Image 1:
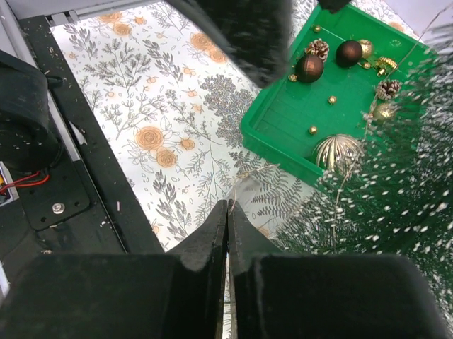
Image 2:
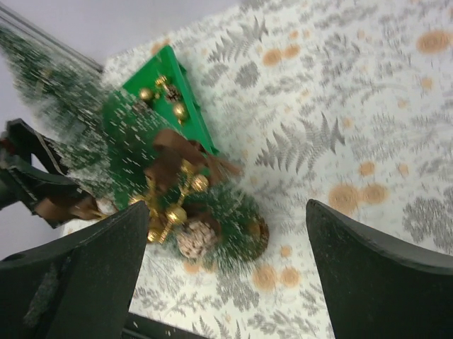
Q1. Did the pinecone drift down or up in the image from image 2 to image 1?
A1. Up.

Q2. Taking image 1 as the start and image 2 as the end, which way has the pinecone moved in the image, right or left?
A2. Left.

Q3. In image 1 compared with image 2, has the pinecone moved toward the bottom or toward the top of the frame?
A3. Toward the top.

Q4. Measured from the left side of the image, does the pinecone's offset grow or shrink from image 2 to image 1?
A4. Grow.

